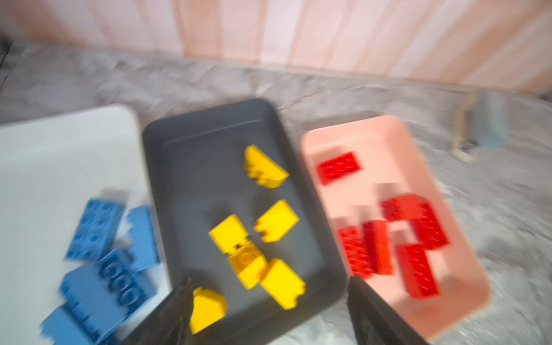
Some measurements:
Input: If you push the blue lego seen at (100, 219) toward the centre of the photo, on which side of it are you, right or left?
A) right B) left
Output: B) left
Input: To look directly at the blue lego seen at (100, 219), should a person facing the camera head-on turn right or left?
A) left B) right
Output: B) right
